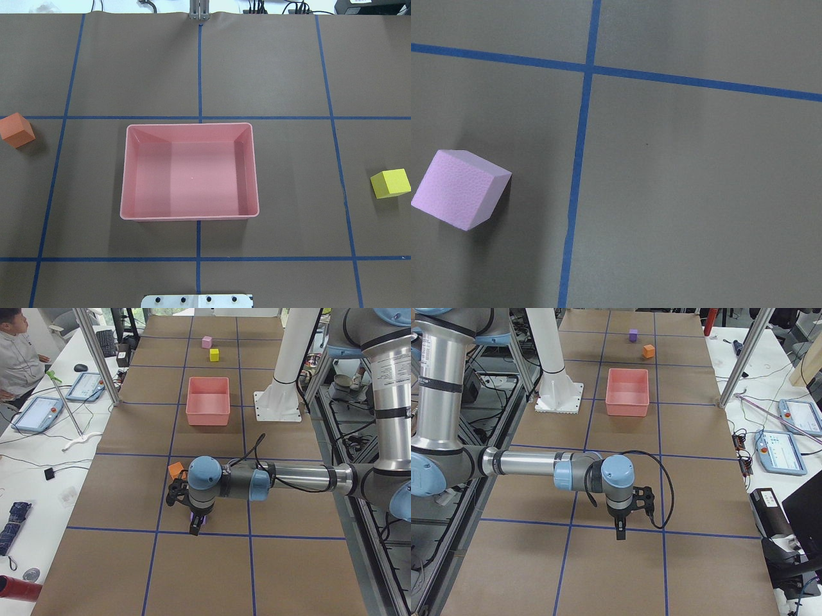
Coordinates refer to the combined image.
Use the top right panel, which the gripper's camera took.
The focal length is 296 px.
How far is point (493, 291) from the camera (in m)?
0.352
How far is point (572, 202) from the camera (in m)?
0.359
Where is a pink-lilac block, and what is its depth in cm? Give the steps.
Position in the image: (459, 189)
Endpoints: (426, 171), (495, 206)
Apparent size = sqrt((495 - 426)^2 + (206 - 171)^2) = 77 px
Actual size ≈ 8.1 cm
Distance from the camera = focal length * actual size / apparent size = 296 * 8.1 / 77 = 31.1 cm
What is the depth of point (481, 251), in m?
0.351
